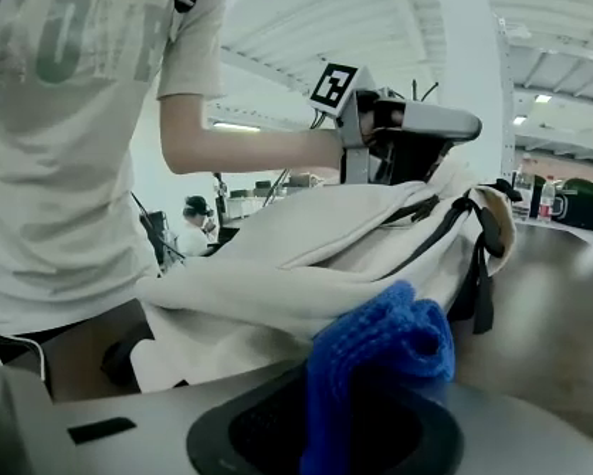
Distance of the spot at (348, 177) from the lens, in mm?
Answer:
241
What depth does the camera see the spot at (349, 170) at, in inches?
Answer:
9.3
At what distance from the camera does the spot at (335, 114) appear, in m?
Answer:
0.211
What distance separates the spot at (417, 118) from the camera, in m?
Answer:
0.173
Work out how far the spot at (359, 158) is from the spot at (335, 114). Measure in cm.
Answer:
5.4
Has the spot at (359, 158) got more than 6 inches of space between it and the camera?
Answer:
Yes.
